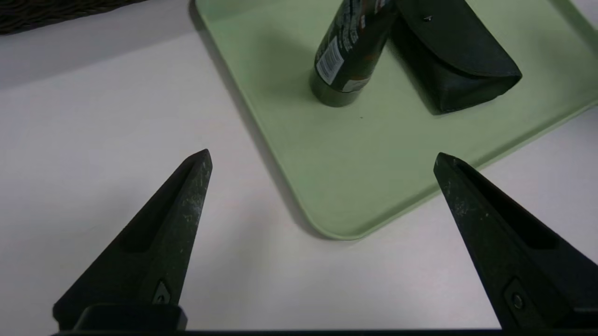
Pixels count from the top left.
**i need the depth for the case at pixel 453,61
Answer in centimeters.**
approximately 25.5 cm

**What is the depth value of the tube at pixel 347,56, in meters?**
approximately 0.194 m

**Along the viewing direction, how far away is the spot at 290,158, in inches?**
approximately 9.6 in

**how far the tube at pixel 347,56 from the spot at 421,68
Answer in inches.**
approximately 4.4 in

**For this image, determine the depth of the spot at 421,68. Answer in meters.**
approximately 0.272 m

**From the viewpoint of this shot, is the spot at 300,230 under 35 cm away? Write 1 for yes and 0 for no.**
1

